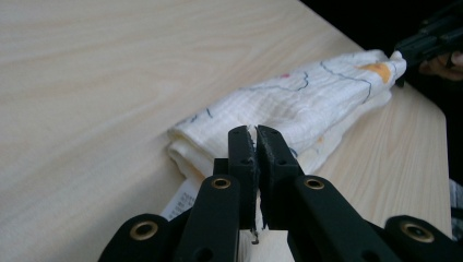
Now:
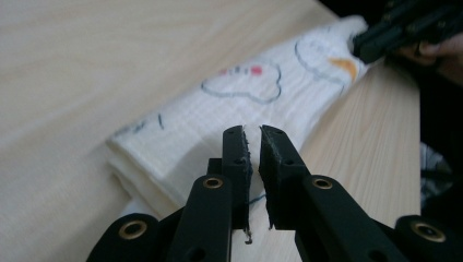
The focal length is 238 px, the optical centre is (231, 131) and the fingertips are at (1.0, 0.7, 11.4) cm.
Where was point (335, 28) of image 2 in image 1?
[359, 55]
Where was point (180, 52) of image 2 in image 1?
[226, 71]
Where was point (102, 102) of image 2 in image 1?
[164, 104]
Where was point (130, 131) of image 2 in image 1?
[188, 121]
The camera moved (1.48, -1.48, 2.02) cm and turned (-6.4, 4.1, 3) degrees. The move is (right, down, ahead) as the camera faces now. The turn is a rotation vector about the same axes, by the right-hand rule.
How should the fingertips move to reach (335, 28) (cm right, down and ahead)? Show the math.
Same point in image 1: (359, 55)
Lens distortion: small
Corrected for the turn = (359, 55) rotated by (6.4, -4.1, -3) degrees = (338, 21)
Parallax in y = 21 - 28 = -7 px, too small to triangulate
Estimated depth: about 24.5 cm
Right of the camera = (x - centre x) * depth / focal length = (335 - 231) * 24.5 / 238 = 10.7 cm
Down from the camera = (y - centre y) * depth / focal length = (28 - 131) * 24.5 / 238 = -10.6 cm
Offset = (right, down, depth) - fingertips = (10.7, -10.6, 24.5) - (1.0, 0.7, 11.4) = (9.7, -11.3, 13.1) cm
Between the fingers? no
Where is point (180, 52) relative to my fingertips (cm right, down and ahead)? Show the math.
Same point in image 1: (226, 71)
Lens distortion: small
Corrected for the turn = (226, 71) rotated by (6.4, -4.1, -3) degrees = (204, 42)
Parallax in x = 204 - 180 = 24 px
Pixels from centre = 204 - 231 = -27 px
Depth = (focal length * move right - pixels from centre * move ahead) / parallax = (238 * 1.48 - (-27) * 2.02) / 24 = (352.24 - (-54.54)) / 24 = 406.78 / 24 = 16.9 cm
Right of the camera = (x - centre x) * depth / focal length = (180 - 231) * 16.9 / 238 = -3.6 cm
Down from the camera = (y - centre y) * depth / focal length = (52 - 131) * 16.9 / 238 = -5.6 cm
Offset = (right, down, depth) - fingertips = (-3.6, -5.6, 16.9) - (1.0, 0.7, 11.4) = (-4.6, -6.3, 5.5) cm
Between the fingers? no
